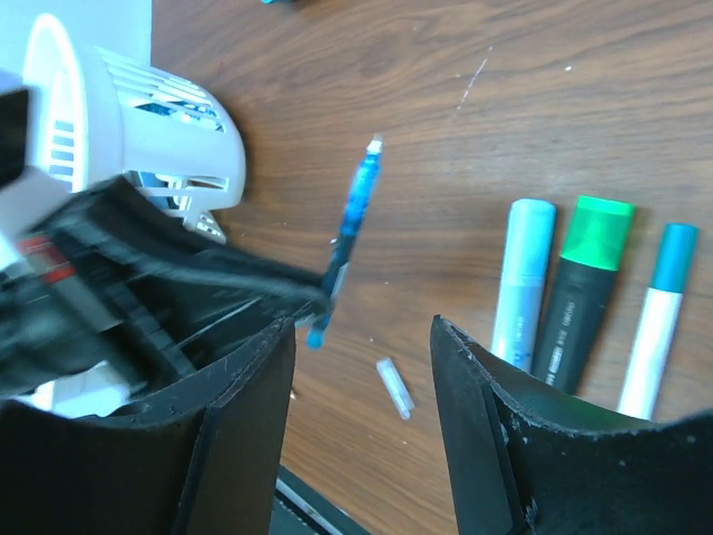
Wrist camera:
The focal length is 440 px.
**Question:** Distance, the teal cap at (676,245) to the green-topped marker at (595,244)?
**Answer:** I get 3 cm.

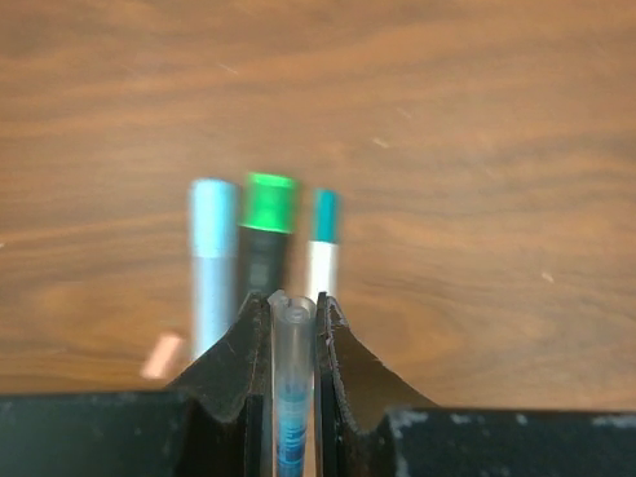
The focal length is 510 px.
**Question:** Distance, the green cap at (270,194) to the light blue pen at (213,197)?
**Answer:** I get 3 cm.

